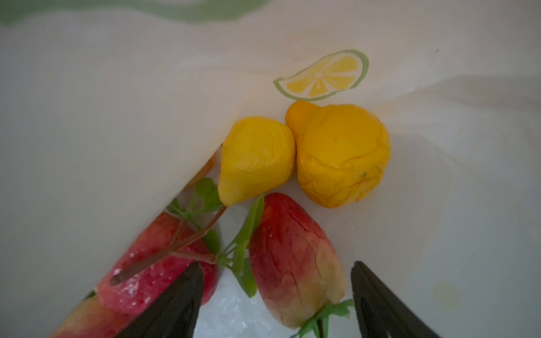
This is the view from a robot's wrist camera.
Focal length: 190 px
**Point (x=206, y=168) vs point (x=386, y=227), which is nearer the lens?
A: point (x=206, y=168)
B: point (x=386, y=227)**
B

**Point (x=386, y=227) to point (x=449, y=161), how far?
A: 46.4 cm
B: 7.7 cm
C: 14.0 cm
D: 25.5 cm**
B

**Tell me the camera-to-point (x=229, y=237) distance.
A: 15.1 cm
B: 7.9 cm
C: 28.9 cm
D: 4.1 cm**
A

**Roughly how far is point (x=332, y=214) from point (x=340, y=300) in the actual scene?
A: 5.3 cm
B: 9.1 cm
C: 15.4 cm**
A

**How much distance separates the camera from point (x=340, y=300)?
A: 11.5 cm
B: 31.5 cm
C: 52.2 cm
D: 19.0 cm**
A

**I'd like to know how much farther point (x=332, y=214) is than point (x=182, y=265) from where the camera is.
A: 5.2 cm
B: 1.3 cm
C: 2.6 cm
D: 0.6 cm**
C

